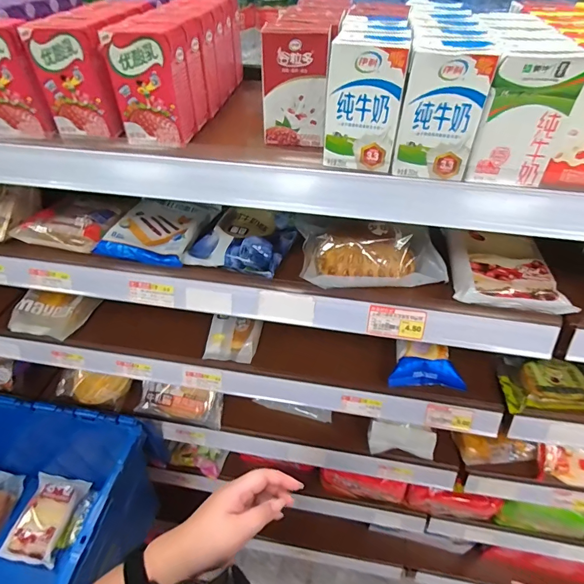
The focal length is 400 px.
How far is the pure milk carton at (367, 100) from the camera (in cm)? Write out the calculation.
Opposite edges: (372, 31), (356, 170)
True size ≈ 12.8 cm
Size in pixels = sqrt((372 - 356)^2 + (170 - 31)^2) = 140 px
Depth = focal length * true size / size in pixels = 400 * 12.8 / 140 = 36.6 cm
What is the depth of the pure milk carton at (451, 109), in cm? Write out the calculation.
Opposite edges: (457, 38), (432, 179)
True size ≈ 12.8 cm
Size in pixels = sqrt((457 - 432)^2 + (179 - 38)^2) = 143 px
Depth = focal length * true size / size in pixels = 400 * 12.8 / 143 = 35.8 cm
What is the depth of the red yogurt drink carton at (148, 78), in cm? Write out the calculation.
Opposite edges: (135, 15), (173, 147)
True size ≈ 13.9 cm
Size in pixels = sqrt((173 - 135)^2 + (147 - 15)^2) = 137 px
Depth = focal length * true size / size in pixels = 400 * 13.9 / 137 = 40.6 cm
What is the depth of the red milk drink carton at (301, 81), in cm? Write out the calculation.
Opposite edges: (297, 19), (288, 146)
True size ≈ 13.1 cm
Size in pixels = sqrt((297 - 288)^2 + (146 - 19)^2) = 127 px
Depth = focal length * true size / size in pixels = 400 * 13.1 / 127 = 41.3 cm
